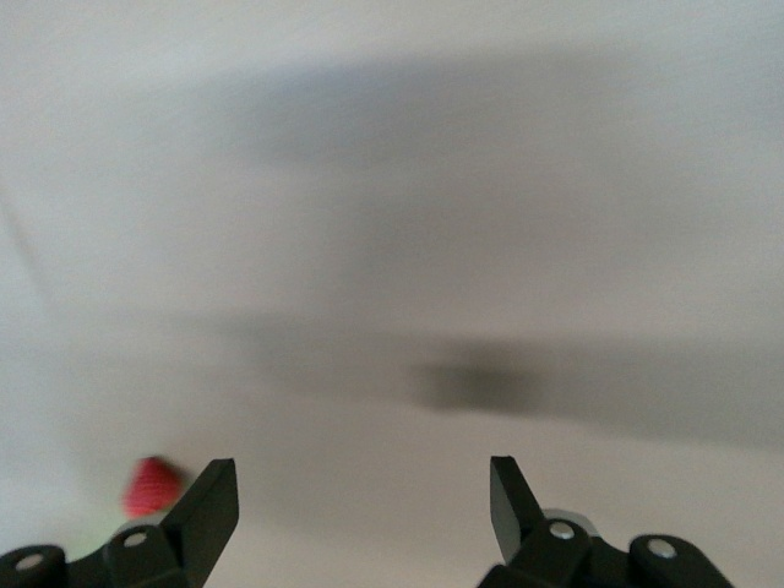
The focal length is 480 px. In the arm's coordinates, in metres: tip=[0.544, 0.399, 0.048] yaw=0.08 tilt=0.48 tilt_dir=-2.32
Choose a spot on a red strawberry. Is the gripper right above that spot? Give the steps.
Red strawberry: at (153, 489)
Spot straight below the gripper: (412, 382)
Offset right in the image ≈ -0.159 m
Offset up in the image ≈ -0.102 m
Image right, in the arm's axes = (cos(yaw), sin(yaw)) = (cos(0.08), sin(0.08)) = (0.997, 0.080)
Image up, in the arm's axes = (-sin(yaw), cos(yaw)) = (-0.080, 0.997)
Move = offset right × image right + offset up × image up = -0.159 × (0.997, 0.080) + (-0.102) × (-0.080, 0.997) = (-0.150, -0.114) m
Target = tip + move = (0.544, 0.399) + (-0.150, -0.114) = (0.394, 0.285) m
Distance to move = √((-0.150)² + (-0.114)²) = 0.188 m
Lined up (within 0.02 m)? 0.188 ≥ 0.02, so no
